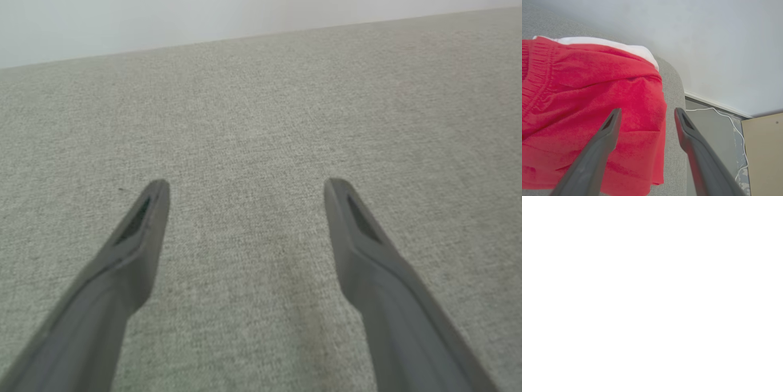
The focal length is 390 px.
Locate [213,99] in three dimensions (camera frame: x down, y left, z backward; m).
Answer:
(-0.057, 0.028, -0.224)

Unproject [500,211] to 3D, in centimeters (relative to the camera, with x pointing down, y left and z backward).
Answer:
(0.6, -9.5, -15.7)

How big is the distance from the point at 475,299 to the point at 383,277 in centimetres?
7.7

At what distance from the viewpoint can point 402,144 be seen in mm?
188

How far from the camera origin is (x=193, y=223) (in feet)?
0.50

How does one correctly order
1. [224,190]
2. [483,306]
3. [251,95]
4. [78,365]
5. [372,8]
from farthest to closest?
[372,8] > [251,95] > [224,190] > [483,306] > [78,365]

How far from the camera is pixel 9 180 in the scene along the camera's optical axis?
17.6 centimetres

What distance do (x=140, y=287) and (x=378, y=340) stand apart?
0.165 feet

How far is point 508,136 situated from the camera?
192 millimetres

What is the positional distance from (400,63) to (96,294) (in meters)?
0.25

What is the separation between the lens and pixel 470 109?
0.21 meters

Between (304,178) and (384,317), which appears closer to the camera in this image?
(384,317)

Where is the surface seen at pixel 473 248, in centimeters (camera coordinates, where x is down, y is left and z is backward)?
(1.9, -7.7, -14.5)

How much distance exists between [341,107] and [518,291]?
12.2cm

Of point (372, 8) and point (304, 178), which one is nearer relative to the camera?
point (304, 178)

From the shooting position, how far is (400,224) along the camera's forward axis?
15.2 cm

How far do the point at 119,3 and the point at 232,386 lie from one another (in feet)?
1.48

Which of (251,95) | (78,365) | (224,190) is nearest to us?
(78,365)

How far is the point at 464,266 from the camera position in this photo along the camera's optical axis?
0.458 feet

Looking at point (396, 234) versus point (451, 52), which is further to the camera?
point (451, 52)

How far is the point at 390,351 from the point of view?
0.07m

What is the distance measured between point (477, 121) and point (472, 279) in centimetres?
10.3

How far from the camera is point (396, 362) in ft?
0.21
